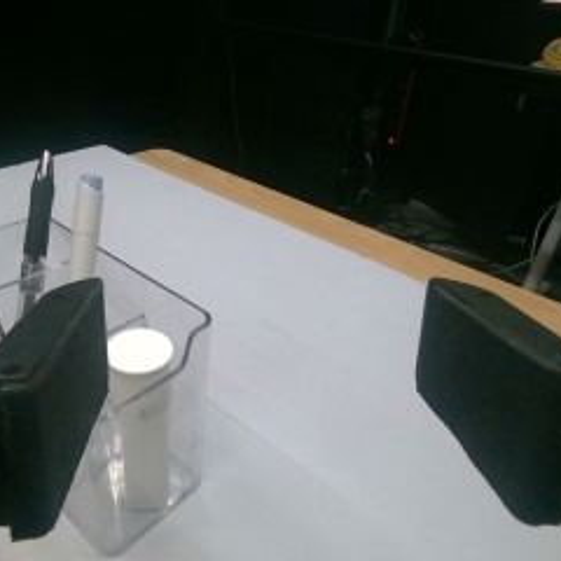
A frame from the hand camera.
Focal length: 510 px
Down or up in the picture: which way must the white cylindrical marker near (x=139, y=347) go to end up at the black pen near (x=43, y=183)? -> up
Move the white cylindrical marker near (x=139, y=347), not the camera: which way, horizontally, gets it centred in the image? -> right
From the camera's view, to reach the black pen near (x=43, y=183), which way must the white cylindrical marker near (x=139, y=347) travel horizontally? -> left
